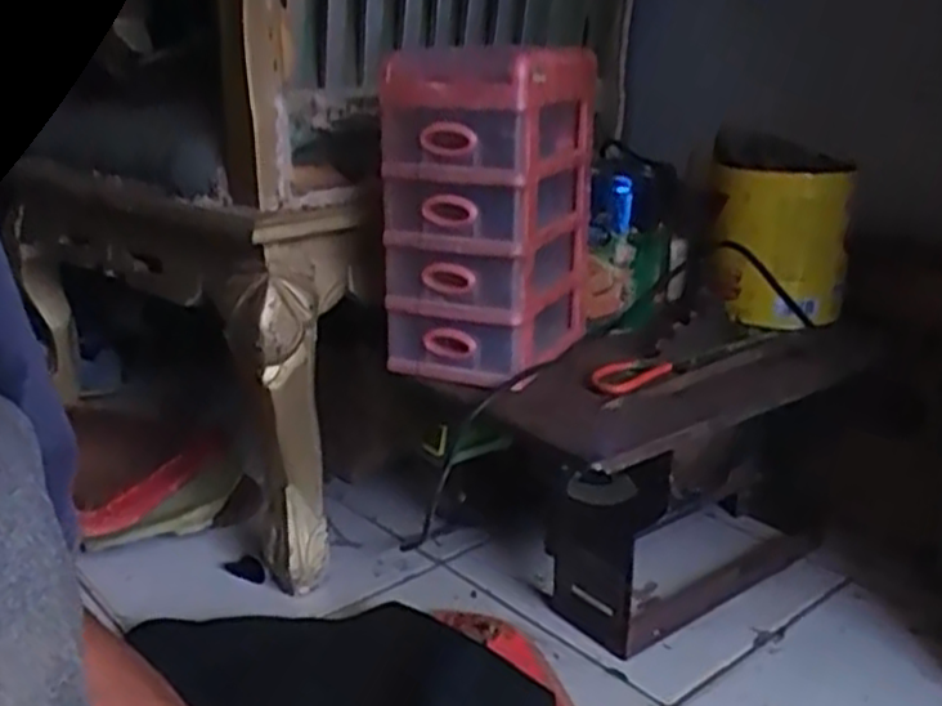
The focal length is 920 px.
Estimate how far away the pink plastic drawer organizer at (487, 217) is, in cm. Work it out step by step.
Endpoints: (487, 47), (487, 387)
Real size ≈ 29.3 cm
Size in pixels = 387 − 47 = 340 px
Distance from the camera = focal length × real size / size in pixels = 920 × 29.3 / 340 = 79.3 cm
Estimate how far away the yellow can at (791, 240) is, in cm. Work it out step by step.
Endpoints: (782, 137), (782, 330)
Real size ≈ 18.8 cm
Size in pixels = 330 − 137 = 193 px
Distance from the camera = focal length × real size / size in pixels = 920 × 18.8 / 193 = 89.6 cm
